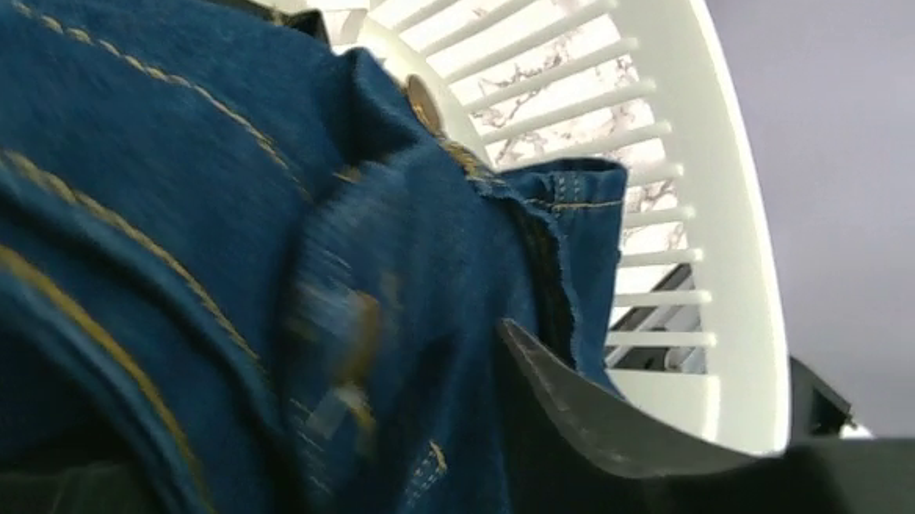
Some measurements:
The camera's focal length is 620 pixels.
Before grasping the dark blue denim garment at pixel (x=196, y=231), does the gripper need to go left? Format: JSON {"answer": true}
